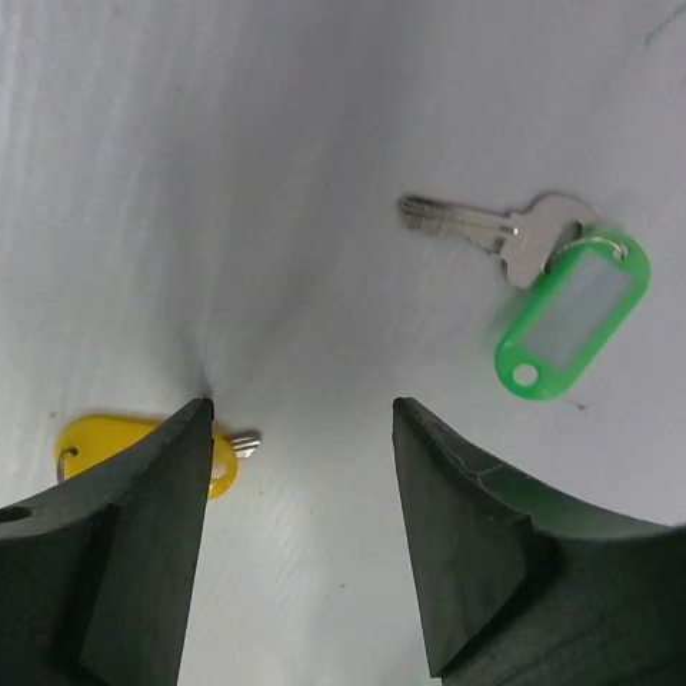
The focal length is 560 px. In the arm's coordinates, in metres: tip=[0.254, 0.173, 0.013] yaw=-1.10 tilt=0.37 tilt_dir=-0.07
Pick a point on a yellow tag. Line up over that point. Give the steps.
Yellow tag: pixel (92, 439)
Where the gripper would land: (299, 394)
Gap right in the image: about -0.055 m
Gap up in the image: about -0.005 m
Image right, in the arm's axes = (cos(yaw), sin(yaw)) = (cos(-1.10), sin(-1.10)) = (0.454, -0.891)
Image up, in the arm's axes = (-sin(yaw), cos(yaw)) = (0.891, 0.454)
Move = gap right * image right + gap up * image up = -0.055 * (0.454, -0.891) + (-0.005) * (0.891, 0.454) = (-0.029, 0.047) m
New position = tip + move = (0.254, 0.173) + (-0.029, 0.047) = (0.225, 0.220) m
Distance to move = sqrt((-0.029)^2 + 0.047^2) = 0.055 m
Lined up before moving (within 0.02 m)? 0.055 >= 0.02, so no
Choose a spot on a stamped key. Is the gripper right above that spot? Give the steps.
Stamped key: pixel (525, 239)
Where the gripper would land: (299, 394)
Gap right in the image: about 0.058 m
Gap up in the image: about 0.043 m
Image right, in the arm's axes = (cos(yaw), sin(yaw)) = (cos(-1.10), sin(-1.10)) = (0.454, -0.891)
Image up, in the arm's axes = (-sin(yaw), cos(yaw)) = (0.891, 0.454)
Move = gap right * image right + gap up * image up = 0.058 * (0.454, -0.891) + 0.043 * (0.891, 0.454) = (0.065, -0.032) m
New position = tip + move = (0.254, 0.173) + (0.065, -0.032) = (0.319, 0.141) m
Distance to move = sqrt(0.065^2 + (-0.032)^2) = 0.072 m
Lined up (within 0.02 m)? 0.072 >= 0.02, so no
